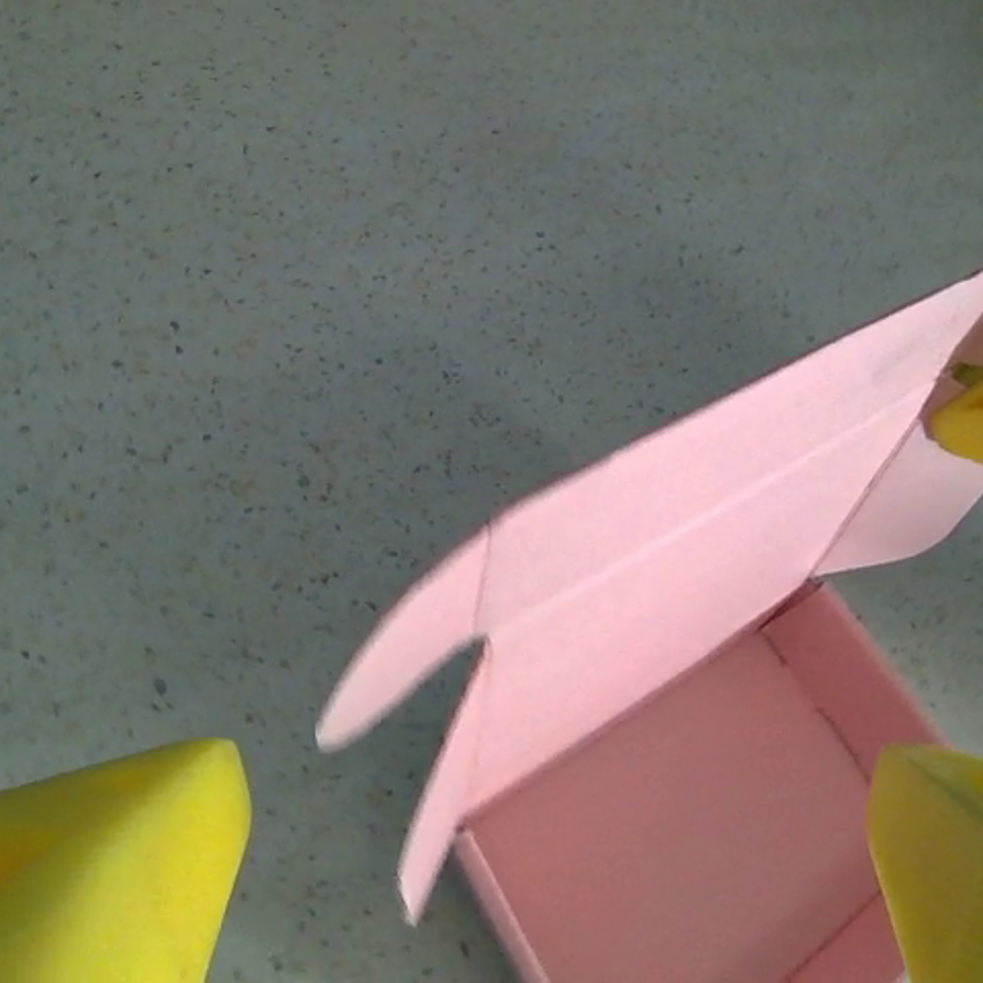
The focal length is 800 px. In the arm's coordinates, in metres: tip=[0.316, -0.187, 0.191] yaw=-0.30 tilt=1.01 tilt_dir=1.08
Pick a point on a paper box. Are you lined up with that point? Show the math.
Paper box: at (678, 711)
Spot straight below the gripper: (392, 874)
Gap right in the image ≈ 0.099 m
Gap up in the image ≈ 0.057 m
Image right, in the arm's axes = (cos(yaw), sin(yaw)) = (cos(-0.30), sin(-0.30)) = (0.955, -0.296)
Image up, in the arm's axes = (-sin(yaw), cos(yaw)) = (0.296, 0.955)
Move = gap right · image right + gap up · image up = 0.099 · (0.955, -0.296) + 0.057 · (0.296, 0.955) = (0.111, 0.025) m
New position = tip + move = (0.316, -0.187) + (0.111, 0.025) = (0.427, -0.162) m
Distance to move = √(0.111² + 0.025²) = 0.114 m
Lined up (within 0.02 m)? 0.114 ≥ 0.02, so no
